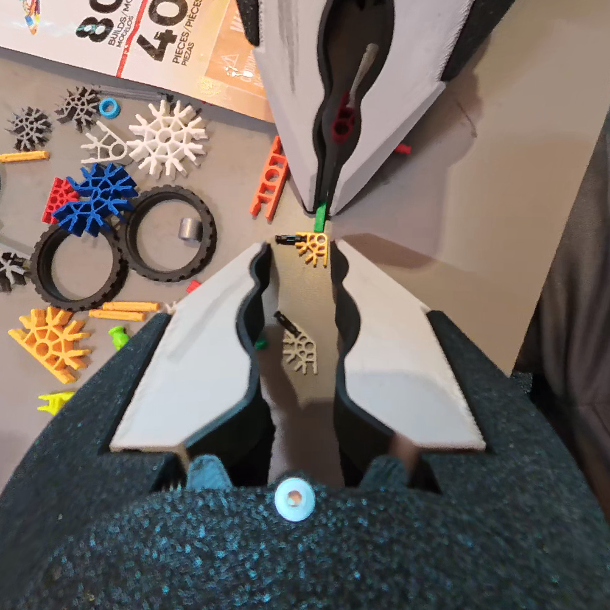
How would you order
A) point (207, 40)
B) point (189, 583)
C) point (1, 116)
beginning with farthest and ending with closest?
point (1, 116)
point (207, 40)
point (189, 583)

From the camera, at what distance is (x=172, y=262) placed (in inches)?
6.20

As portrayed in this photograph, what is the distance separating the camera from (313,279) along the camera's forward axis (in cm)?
15.3

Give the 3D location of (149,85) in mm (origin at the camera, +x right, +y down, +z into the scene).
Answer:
(-78, -111, 163)

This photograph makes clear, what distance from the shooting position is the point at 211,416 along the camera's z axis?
0.069m

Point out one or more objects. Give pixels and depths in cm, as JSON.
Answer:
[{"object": "small yellow fan-shaped plastic connector", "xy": [314, 247], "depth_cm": 15.1}, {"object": "grey tabletop", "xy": [468, 182], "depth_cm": 14.9}, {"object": "blue snowflake connector", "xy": [96, 198], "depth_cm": 14.9}]

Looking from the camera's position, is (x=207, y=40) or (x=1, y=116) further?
(x=1, y=116)

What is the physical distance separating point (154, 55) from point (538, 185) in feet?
0.600

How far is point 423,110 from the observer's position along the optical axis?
0.360 ft

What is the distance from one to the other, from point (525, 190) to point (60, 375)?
220 mm

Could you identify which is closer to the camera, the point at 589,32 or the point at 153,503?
the point at 153,503

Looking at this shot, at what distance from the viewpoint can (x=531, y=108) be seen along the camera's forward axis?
0.148 metres

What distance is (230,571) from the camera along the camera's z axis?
0.153 feet

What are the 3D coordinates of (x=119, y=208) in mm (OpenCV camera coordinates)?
(-84, -44, 151)

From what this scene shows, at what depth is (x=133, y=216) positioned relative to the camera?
15.4 cm

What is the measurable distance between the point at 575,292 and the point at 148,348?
276 mm

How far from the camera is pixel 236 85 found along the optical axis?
0.147m

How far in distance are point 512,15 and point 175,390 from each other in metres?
0.211
